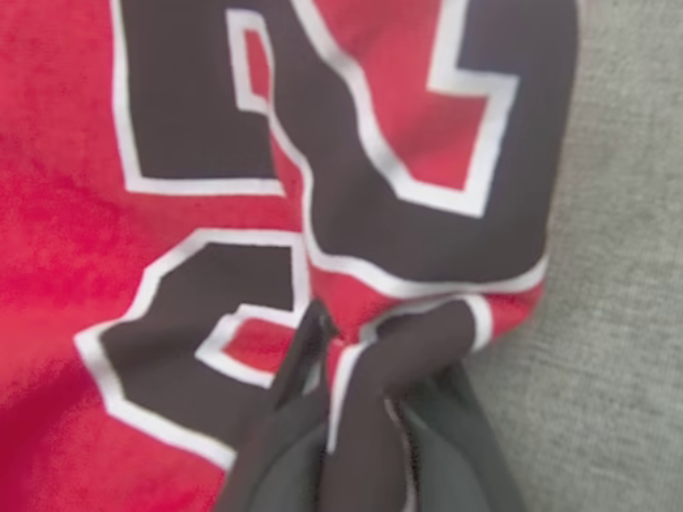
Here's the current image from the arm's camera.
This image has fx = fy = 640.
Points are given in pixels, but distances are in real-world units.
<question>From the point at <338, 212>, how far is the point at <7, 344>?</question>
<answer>5.4 centimeters</answer>
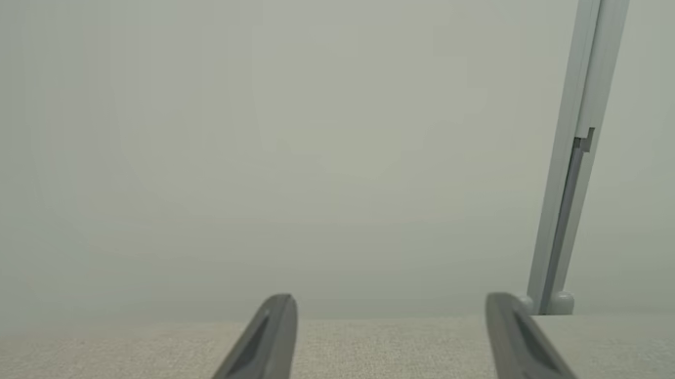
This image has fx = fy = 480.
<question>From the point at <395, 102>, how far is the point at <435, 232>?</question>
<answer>19.5 centimeters</answer>
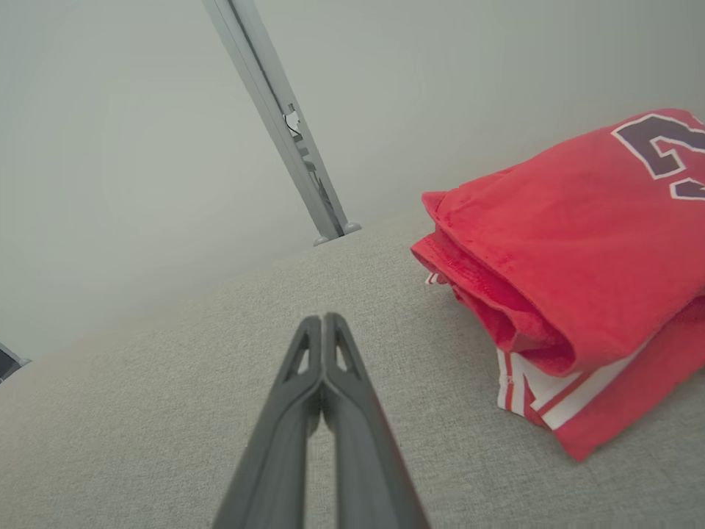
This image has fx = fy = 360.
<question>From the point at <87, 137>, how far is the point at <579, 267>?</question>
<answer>84.0 centimeters</answer>
